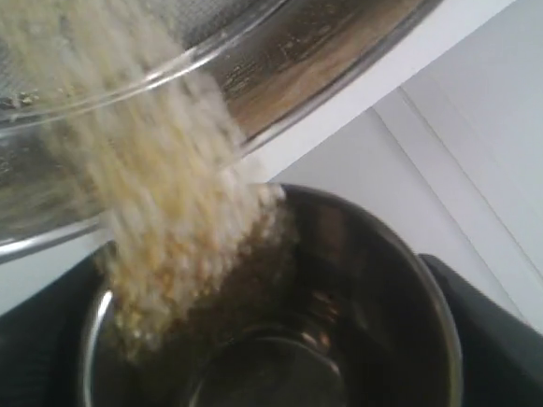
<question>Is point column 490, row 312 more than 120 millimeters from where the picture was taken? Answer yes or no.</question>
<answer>no</answer>
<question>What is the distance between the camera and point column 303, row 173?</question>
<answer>In this image, the depth of point column 303, row 173 is roughly 1007 millimeters.</answer>
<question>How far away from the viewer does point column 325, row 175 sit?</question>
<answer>The depth of point column 325, row 175 is 992 millimeters.</answer>
